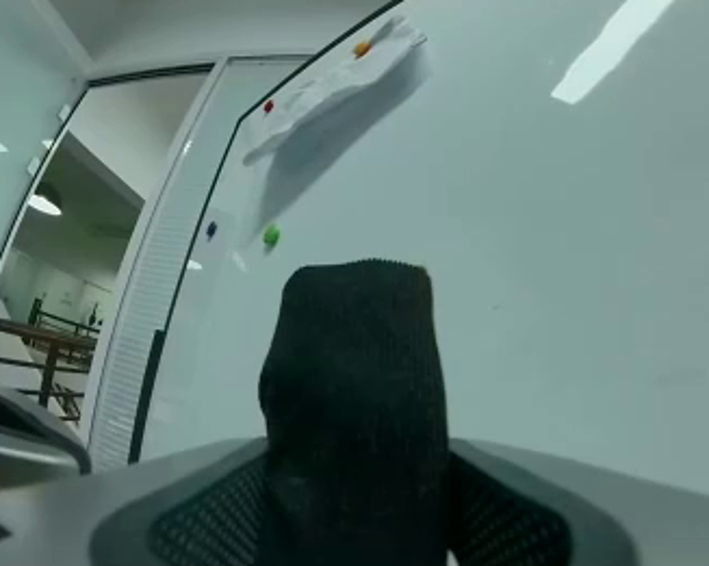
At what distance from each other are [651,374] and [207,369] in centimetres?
46.8

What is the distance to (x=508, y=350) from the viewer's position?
172 millimetres

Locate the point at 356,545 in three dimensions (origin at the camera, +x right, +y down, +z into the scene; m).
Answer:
(0.001, 0.077, 0.081)

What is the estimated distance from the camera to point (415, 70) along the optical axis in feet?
1.028

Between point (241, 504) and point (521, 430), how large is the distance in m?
0.140

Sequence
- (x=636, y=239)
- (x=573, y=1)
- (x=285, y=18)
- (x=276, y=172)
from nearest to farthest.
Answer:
(x=636, y=239), (x=573, y=1), (x=276, y=172), (x=285, y=18)

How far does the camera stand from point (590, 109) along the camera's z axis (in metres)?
0.172

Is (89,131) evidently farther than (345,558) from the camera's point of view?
Yes

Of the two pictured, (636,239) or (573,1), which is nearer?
(636,239)

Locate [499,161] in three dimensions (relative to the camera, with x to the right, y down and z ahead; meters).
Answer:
(0.103, -0.086, 0.212)

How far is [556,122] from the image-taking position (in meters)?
0.188

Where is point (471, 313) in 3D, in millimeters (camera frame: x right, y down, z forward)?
(72, 19, 195)

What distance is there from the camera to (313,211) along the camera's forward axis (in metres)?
0.359

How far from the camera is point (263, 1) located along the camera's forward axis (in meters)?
1.485

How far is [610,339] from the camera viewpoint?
0.137 metres

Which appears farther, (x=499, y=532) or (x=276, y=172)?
(x=276, y=172)

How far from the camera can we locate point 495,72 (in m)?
0.236

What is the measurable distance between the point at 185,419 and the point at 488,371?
0.445 metres

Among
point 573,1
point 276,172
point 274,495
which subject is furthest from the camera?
point 276,172

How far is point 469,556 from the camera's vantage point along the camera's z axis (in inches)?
3.07

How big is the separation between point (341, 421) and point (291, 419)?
16 mm

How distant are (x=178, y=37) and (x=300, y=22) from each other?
756mm

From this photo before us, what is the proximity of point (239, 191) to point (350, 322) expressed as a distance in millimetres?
537
